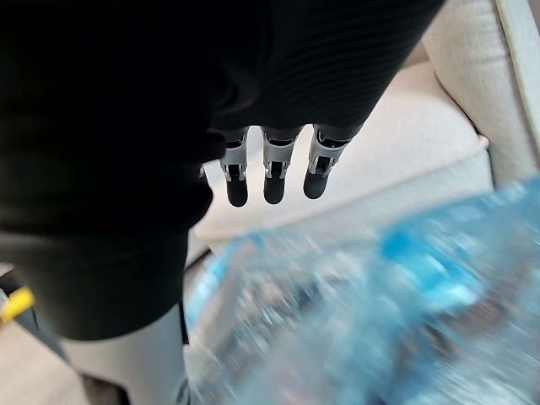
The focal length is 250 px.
the point at (315,66) depth value:
2.1 in
the point at (94,294)-the point at (369,163) closer to camera:
the point at (94,294)
the point at (70,342) distance from lens:
2.7 in
3D distance between the point at (94,294) and the point at (315,66):
2.8 in
distance from the point at (369,163) to the point at (70,342):
11.5 in
the point at (148,276) camera distance:
2.5 in
